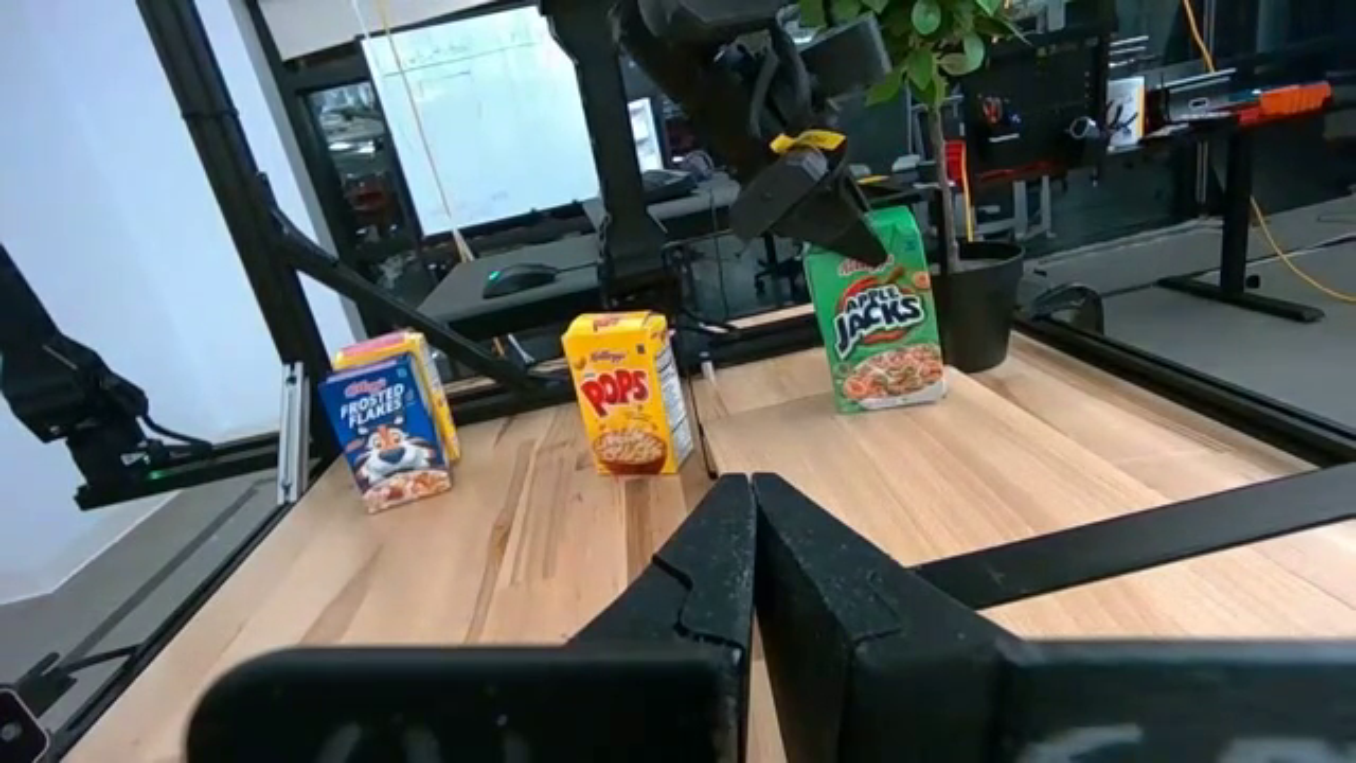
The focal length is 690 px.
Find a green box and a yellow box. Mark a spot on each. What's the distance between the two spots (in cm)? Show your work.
Green box: pixel (873, 299), depth ≈ 46.1 cm
Yellow box: pixel (628, 388), depth ≈ 53.8 cm
Difference in the image plane ≈ 18.1 cm
Depth difference = 53.8 - 46.1 = 7.7 cm
Total distance = sqrt(difference in the image plane^2 + depth difference^2) = sqrt(18.1^2 + 7.7^2) = 19.7 cm
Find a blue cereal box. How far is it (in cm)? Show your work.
Position in the image: (373, 395)
Edges: (366, 368), (410, 501)
Size in pixels = sqrt((410 - 366)^2 + (501 - 368)^2) = 140 px
True size ≈ 12.0 cm
Depth = focal length * true size / size in pixels = 690 * 12.0 / 140 = 59.1 cm
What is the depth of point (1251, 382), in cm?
250.3
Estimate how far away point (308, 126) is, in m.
3.536
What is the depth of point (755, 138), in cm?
39.9
